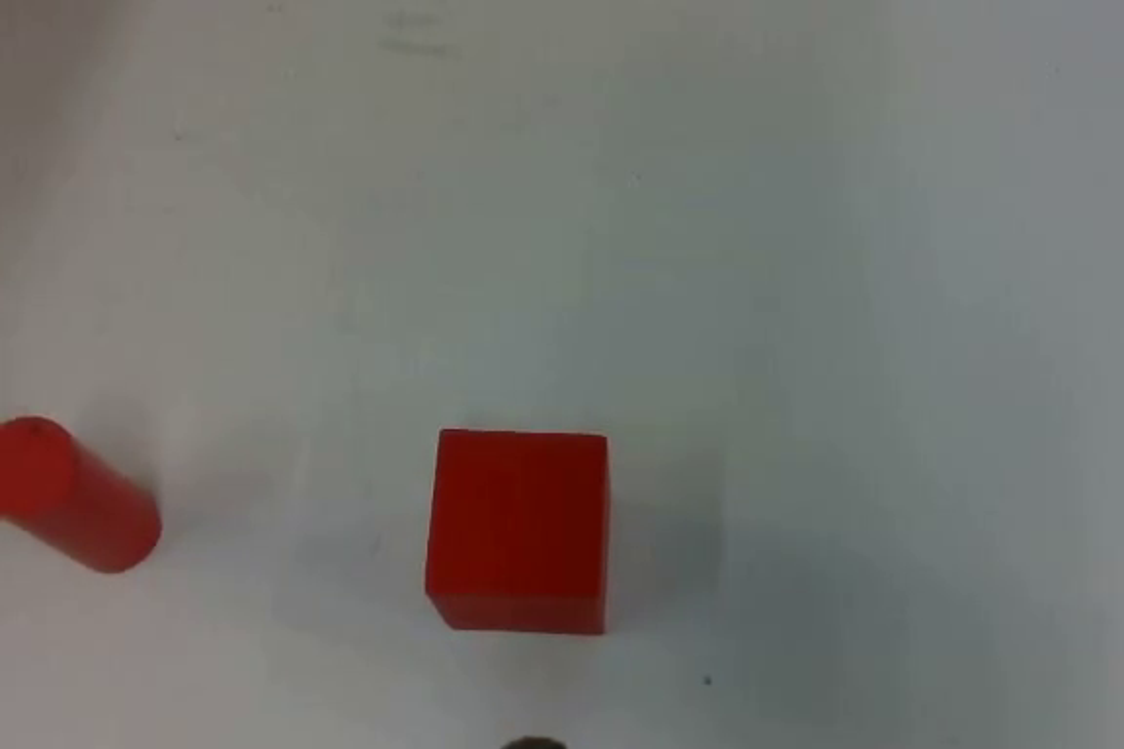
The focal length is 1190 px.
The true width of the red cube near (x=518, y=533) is 4.9 centimeters.
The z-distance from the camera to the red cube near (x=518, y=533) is 32.3 centimeters.
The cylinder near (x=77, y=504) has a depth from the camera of 32.6 centimeters.
